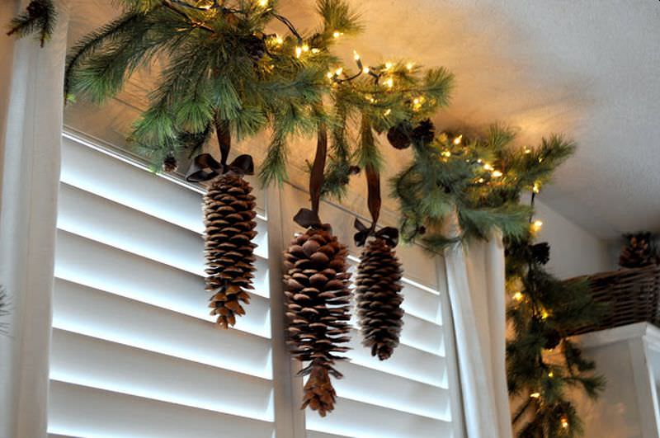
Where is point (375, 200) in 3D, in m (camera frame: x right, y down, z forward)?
(0.10, -0.04, 2.14)

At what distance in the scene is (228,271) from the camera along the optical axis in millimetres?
1715

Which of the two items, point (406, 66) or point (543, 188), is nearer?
point (406, 66)

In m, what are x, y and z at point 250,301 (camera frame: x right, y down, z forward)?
(-0.17, 0.17, 1.97)

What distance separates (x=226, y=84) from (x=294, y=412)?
770 mm

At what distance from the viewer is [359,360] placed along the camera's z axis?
2.19 metres

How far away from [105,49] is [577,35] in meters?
1.27

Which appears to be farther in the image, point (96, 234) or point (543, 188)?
point (543, 188)

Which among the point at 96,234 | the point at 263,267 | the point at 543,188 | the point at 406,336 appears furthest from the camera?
the point at 543,188

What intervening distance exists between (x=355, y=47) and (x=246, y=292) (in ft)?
2.78

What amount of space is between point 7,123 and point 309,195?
895mm

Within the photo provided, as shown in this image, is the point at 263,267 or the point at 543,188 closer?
the point at 263,267

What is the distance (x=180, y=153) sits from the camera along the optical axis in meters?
1.90

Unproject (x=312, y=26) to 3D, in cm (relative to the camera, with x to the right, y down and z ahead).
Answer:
(-4, -47, 230)

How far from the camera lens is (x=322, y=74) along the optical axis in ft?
5.18

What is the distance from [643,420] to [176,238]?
1.71m

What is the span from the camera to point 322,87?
5.11 feet

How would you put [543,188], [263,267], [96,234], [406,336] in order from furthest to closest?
[543,188] > [406,336] > [263,267] > [96,234]

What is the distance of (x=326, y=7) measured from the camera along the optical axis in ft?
6.33

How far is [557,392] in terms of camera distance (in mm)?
2594

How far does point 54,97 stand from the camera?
154 cm

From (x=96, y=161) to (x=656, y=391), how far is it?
2.03 meters

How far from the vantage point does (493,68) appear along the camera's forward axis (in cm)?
253
